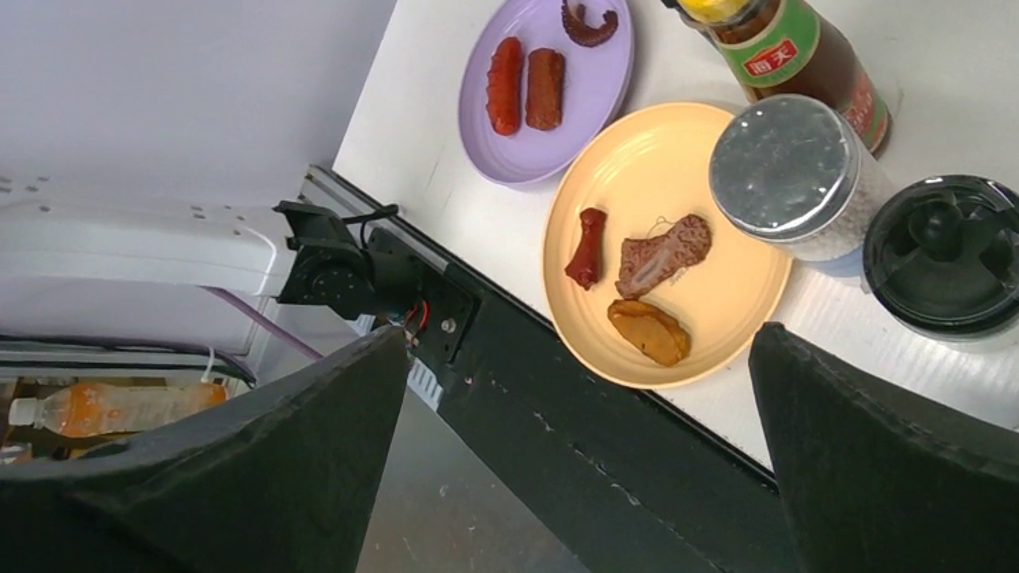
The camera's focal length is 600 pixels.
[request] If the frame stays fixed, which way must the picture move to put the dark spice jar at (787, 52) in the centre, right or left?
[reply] left
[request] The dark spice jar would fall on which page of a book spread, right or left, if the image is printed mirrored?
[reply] left
